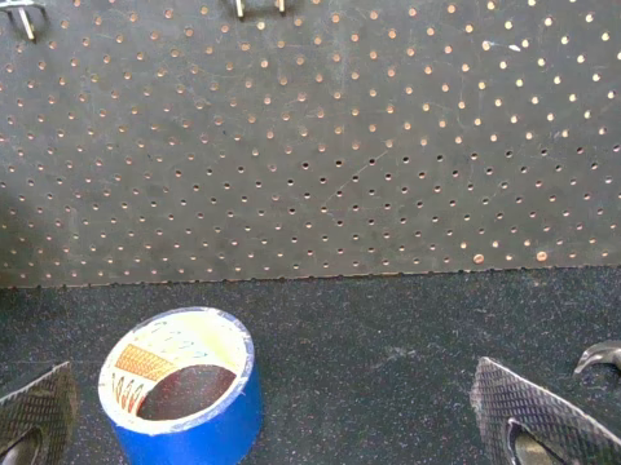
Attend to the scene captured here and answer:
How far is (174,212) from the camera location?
354mm

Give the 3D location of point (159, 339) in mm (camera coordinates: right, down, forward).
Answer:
(-95, 67, 259)

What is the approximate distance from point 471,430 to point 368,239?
16.4 centimetres

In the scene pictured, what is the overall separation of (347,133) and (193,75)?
12.2 centimetres

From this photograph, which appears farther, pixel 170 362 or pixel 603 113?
pixel 603 113

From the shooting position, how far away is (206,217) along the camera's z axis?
0.356 metres

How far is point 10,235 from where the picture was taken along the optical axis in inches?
14.28

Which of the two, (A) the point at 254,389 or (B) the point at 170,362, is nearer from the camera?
(A) the point at 254,389

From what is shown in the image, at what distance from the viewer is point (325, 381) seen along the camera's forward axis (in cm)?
28.3

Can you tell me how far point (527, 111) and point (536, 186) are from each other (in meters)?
0.061

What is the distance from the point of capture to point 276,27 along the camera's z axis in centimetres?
29.3

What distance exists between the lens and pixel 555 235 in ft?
1.193

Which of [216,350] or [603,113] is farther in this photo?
[603,113]

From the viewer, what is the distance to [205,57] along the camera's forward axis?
0.986ft

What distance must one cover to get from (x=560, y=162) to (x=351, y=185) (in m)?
0.157

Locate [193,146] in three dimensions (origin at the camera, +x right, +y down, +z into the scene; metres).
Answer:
(-0.093, -0.068, 0.329)

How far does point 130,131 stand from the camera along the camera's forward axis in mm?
323

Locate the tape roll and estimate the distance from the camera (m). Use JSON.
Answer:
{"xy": [180, 385], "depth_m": 0.280}
